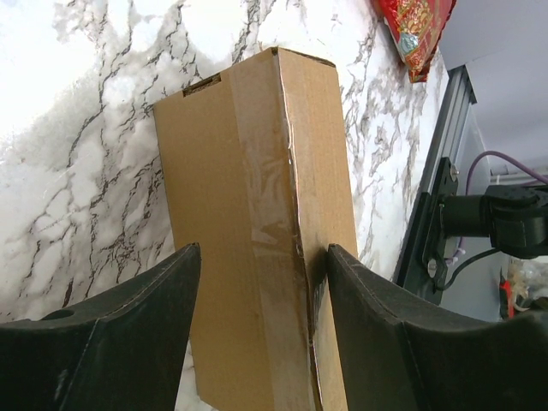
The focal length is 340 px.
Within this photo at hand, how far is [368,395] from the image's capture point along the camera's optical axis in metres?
0.081

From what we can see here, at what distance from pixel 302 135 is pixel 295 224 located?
1.43 inches

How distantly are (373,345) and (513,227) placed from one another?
0.438m

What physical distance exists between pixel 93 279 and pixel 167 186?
62 mm

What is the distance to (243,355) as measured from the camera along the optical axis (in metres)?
0.168

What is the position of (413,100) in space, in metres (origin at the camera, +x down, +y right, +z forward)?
(-0.154, 0.194, 0.469)

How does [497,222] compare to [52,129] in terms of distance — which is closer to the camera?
[52,129]

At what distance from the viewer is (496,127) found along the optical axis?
0.702 meters

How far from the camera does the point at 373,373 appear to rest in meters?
0.077

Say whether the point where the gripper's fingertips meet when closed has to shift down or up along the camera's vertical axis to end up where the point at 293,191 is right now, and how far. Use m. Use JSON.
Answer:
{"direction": "up", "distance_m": 0.026}

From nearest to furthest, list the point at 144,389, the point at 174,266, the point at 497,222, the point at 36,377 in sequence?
the point at 36,377, the point at 144,389, the point at 174,266, the point at 497,222

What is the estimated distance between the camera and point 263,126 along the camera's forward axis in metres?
0.136

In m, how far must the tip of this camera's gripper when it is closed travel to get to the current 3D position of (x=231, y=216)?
0.023

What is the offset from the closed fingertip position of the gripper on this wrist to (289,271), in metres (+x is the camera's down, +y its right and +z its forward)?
(0.007, 0.012, -0.012)

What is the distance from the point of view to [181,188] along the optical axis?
0.184 meters

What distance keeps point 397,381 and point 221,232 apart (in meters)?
0.116

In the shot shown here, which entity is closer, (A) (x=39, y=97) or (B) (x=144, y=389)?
(B) (x=144, y=389)

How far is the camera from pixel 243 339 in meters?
0.165

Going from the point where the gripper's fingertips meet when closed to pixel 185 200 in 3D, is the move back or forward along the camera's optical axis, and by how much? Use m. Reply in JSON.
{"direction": "forward", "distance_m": 0.034}

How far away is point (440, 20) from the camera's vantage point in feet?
1.440

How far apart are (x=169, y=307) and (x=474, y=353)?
87 mm

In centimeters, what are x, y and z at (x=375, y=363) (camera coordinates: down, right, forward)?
(3.5, 2.2, 7.5)

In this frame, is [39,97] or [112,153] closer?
[39,97]

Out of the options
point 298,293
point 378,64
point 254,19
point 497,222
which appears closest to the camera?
point 298,293

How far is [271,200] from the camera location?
0.139 metres

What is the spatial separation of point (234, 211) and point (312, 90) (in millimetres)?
64

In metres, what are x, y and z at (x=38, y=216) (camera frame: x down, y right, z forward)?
(0.003, -0.109, 0.152)
